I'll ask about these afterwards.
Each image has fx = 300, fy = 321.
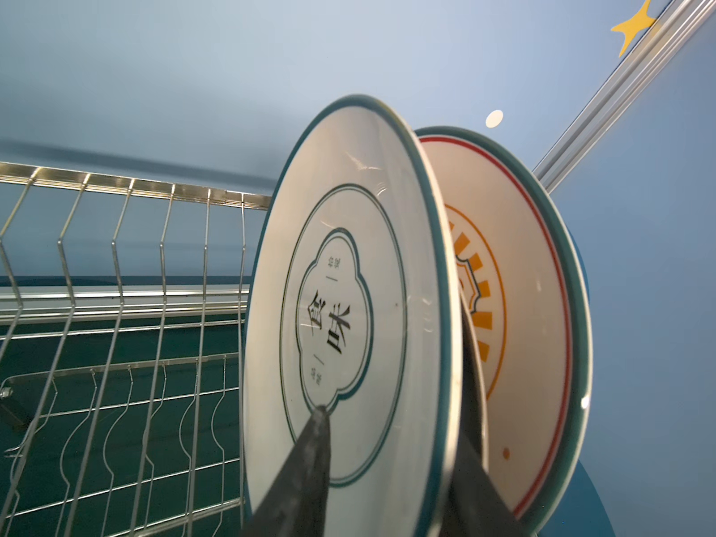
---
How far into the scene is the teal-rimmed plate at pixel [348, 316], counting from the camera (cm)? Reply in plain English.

About 15.7 cm from the camera.

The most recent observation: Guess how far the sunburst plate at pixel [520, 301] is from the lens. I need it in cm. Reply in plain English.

Approximately 12.5 cm.

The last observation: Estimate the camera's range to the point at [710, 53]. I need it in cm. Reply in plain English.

I'd say 33.9 cm.

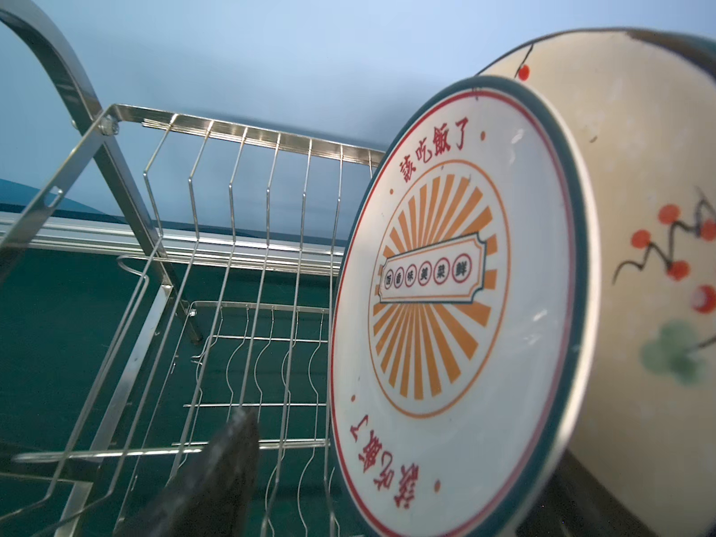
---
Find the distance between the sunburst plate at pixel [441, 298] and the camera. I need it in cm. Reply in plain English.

The depth is 12.1 cm.

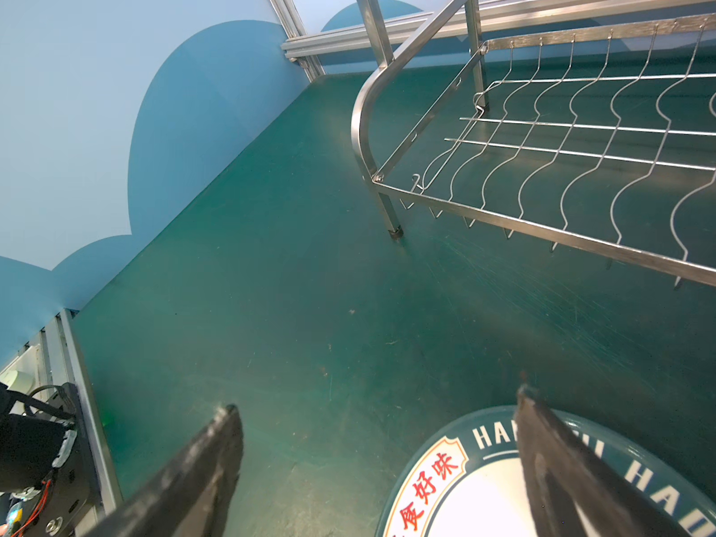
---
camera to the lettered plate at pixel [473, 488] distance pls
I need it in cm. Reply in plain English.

20.9 cm.

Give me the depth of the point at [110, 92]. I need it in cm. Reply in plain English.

52.3 cm or so.

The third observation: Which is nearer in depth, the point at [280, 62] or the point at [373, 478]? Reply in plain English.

the point at [373, 478]

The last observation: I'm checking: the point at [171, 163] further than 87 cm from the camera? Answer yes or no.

No

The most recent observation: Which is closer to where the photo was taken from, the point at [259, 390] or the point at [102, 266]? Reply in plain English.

The point at [259, 390] sits closer.

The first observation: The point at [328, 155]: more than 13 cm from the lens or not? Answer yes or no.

Yes

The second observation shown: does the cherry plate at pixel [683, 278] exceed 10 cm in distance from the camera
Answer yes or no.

No

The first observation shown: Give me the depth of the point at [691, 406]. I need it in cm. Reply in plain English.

It's roughly 36.1 cm from the lens.

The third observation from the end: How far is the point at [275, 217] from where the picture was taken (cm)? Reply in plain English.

It's about 22.0 cm away.

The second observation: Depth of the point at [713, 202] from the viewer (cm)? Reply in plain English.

About 5.8 cm from the camera.

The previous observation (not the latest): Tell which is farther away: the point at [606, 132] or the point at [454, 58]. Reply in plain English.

That's the point at [454, 58].

